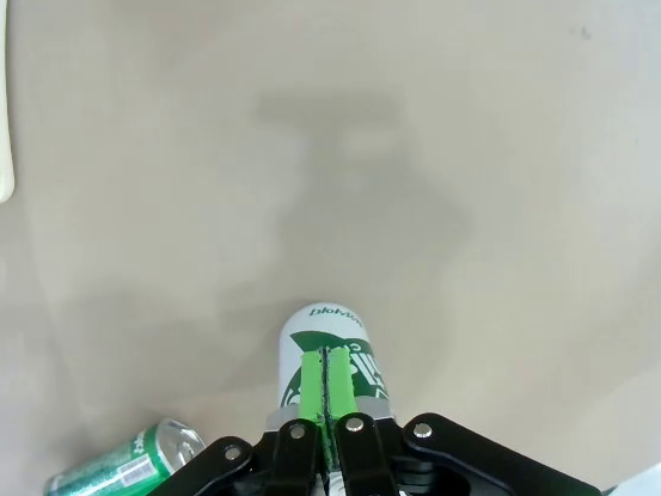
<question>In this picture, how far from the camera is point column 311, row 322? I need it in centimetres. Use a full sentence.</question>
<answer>Point column 311, row 322 sits 23.3 cm from the camera.</answer>
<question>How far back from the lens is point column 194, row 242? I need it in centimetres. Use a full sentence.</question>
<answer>Point column 194, row 242 appears at a camera distance of 23.4 cm.</answer>
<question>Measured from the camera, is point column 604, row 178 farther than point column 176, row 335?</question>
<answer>yes</answer>
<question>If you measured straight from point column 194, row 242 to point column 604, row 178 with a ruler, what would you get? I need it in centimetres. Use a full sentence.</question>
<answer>From point column 194, row 242 to point column 604, row 178 it is 29.8 cm.</answer>
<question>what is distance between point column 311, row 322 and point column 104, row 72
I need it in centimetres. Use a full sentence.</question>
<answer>Taking depth into account, point column 311, row 322 and point column 104, row 72 are 18.5 cm apart.</answer>
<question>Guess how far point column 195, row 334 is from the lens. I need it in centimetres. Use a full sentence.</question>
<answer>The estimated depth of point column 195, row 334 from the camera is 24.2 cm.</answer>
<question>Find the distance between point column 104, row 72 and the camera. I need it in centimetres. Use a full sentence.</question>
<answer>As far as I can tell, point column 104, row 72 is 20.9 cm from the camera.</answer>
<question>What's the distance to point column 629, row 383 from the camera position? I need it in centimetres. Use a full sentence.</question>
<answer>From the lens, point column 629, row 383 is about 33.1 cm away.</answer>
